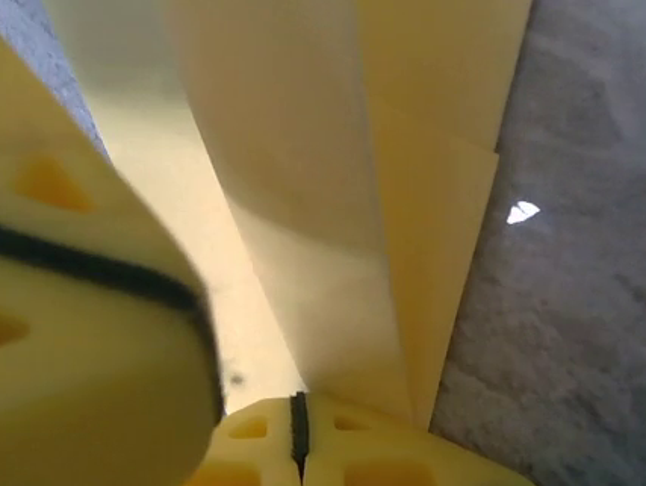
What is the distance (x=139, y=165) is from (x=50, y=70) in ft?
0.115

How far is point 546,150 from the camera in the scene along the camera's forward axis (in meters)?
0.057

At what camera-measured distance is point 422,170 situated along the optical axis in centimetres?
6.6

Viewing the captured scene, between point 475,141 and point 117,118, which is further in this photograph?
point 117,118

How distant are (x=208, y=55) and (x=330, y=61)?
23 mm

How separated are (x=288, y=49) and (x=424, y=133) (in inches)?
0.83

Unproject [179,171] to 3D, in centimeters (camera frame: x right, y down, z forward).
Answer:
(-2.5, -1.2, 9.9)

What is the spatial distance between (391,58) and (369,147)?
0.036 ft

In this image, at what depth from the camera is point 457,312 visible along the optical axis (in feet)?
0.232

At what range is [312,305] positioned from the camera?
8.7cm

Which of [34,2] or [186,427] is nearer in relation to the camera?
[186,427]

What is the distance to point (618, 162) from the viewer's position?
5.3cm

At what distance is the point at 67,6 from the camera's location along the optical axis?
0.105 m

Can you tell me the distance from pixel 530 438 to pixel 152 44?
0.078 m

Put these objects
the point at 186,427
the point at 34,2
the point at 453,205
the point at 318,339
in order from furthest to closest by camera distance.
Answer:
1. the point at 34,2
2. the point at 318,339
3. the point at 453,205
4. the point at 186,427

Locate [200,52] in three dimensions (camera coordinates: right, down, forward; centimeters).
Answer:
(-1.8, -2.8, 8.3)

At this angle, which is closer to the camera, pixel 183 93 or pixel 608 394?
pixel 608 394

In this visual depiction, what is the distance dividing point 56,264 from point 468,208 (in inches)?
1.67

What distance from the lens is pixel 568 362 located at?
6.3 cm

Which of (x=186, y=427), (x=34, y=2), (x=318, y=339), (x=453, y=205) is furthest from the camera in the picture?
(x=34, y=2)

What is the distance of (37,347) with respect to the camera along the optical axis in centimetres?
3.4

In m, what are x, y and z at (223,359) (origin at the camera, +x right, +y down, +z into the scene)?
(-0.019, 0.021, 0.110)

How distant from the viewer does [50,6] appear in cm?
11.0
